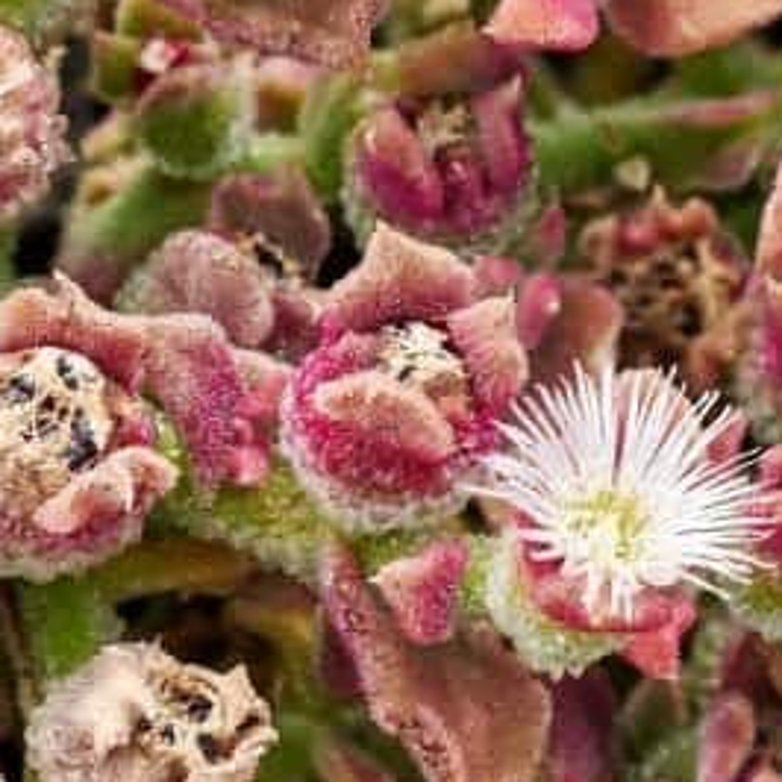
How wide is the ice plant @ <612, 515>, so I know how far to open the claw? 1.7 centimeters
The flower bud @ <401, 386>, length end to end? 1.8 centimeters
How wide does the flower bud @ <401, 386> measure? 1.2 centimeters
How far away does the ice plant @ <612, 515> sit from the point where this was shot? 26.4 centimeters
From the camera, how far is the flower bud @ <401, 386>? 26.5 centimeters
